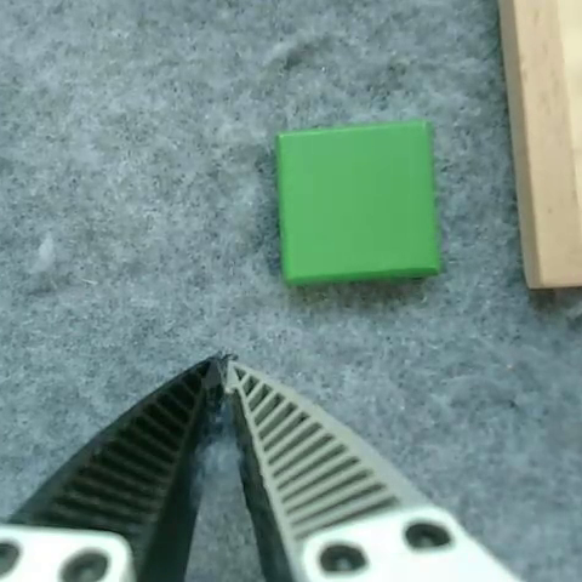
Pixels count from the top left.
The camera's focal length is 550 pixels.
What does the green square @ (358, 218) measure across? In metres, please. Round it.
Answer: 0.03 metres
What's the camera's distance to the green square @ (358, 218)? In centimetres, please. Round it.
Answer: 12 centimetres
